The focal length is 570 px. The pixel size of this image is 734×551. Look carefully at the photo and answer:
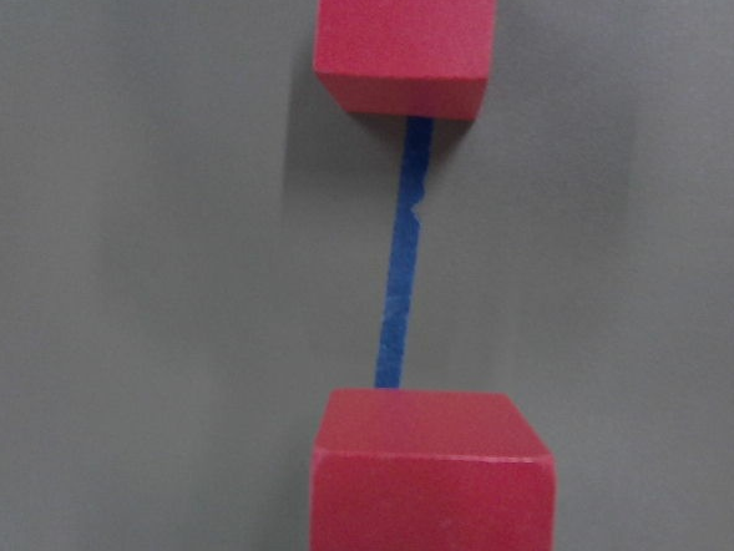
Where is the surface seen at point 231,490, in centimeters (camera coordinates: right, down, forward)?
(-5.5, 8.7, 23.3)

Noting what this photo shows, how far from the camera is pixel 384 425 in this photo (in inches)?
5.13

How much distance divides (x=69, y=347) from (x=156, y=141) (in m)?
0.092

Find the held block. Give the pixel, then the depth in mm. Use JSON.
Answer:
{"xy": [431, 479], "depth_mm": 114}

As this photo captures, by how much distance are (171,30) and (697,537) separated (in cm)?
27.5

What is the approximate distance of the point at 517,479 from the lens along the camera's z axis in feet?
0.374

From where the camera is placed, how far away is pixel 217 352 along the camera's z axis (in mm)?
229

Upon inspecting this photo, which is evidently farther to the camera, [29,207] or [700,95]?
[29,207]

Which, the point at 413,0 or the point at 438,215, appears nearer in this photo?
the point at 413,0

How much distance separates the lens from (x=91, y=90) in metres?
0.228

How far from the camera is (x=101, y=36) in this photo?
225 millimetres

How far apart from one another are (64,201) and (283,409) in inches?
4.81

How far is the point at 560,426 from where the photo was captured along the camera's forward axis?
0.214 meters

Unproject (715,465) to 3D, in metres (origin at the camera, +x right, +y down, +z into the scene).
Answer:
(0.126, 0.069, 0.208)

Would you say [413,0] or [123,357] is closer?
[413,0]

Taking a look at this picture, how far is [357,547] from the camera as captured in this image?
0.115 metres

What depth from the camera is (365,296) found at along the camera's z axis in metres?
0.219

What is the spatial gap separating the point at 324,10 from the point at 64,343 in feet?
0.558
